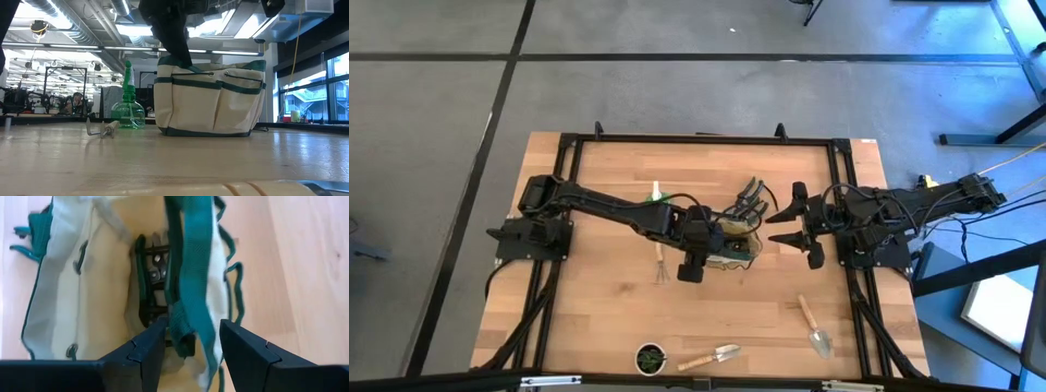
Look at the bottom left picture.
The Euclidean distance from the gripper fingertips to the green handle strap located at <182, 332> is 0.9 centimeters.
